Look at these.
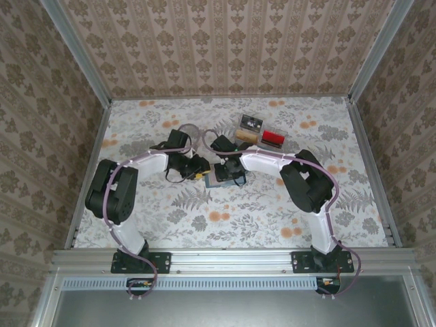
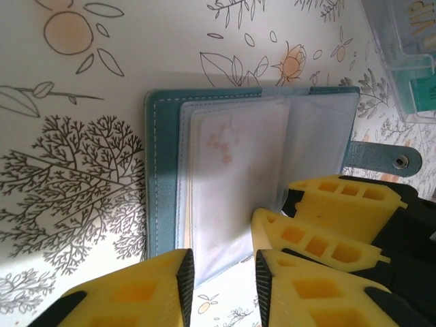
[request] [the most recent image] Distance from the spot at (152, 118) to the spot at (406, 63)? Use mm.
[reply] About 207 millimetres.
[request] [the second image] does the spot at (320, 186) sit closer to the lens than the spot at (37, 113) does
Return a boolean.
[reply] False
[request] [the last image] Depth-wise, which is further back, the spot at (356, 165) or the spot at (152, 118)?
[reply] The spot at (356, 165).
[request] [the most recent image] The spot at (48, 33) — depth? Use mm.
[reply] About 72 millimetres.
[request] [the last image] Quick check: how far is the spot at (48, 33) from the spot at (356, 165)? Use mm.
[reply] About 196 millimetres.
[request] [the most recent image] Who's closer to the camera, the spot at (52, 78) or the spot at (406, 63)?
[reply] The spot at (52, 78).
